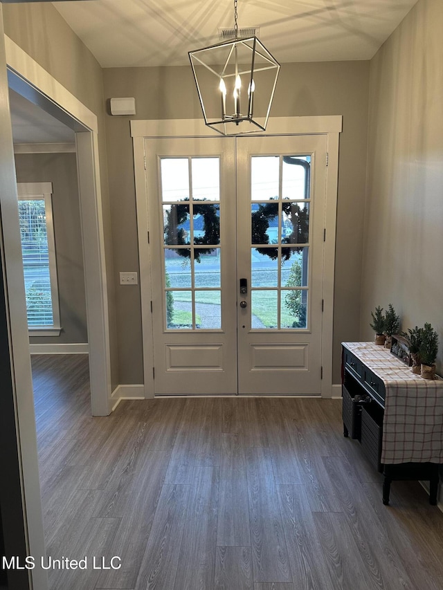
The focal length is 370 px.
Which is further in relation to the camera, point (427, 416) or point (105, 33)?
point (105, 33)

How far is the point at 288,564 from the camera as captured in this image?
5.68 ft

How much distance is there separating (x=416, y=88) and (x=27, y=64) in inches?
90.2

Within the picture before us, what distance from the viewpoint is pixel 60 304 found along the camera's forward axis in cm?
516

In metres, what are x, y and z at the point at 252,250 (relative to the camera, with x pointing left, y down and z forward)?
(-0.28, -0.40, 3.35)

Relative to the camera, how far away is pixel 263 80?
3145mm

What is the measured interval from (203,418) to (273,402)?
0.68m

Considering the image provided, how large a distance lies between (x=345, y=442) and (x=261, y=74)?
3027 mm

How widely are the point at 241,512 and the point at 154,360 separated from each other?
173 cm

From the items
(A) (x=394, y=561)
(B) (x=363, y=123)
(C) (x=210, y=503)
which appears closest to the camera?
(A) (x=394, y=561)

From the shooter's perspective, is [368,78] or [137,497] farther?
[368,78]

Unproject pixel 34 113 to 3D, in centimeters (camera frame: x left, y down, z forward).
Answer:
(180, -175, 361)

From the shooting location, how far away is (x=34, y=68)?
6.62 feet

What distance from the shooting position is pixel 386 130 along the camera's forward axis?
2.82 meters

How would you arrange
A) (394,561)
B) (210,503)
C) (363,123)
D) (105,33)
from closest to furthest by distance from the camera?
1. (394,561)
2. (210,503)
3. (105,33)
4. (363,123)

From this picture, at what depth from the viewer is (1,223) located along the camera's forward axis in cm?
124

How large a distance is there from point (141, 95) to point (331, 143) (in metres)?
1.68

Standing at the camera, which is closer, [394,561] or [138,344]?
[394,561]

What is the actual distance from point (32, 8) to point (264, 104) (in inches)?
71.0

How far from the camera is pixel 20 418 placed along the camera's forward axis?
1345mm

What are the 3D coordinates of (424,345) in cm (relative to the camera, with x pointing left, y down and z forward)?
(-112, 28, 205)

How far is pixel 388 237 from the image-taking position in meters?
2.80

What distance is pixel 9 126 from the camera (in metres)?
1.31
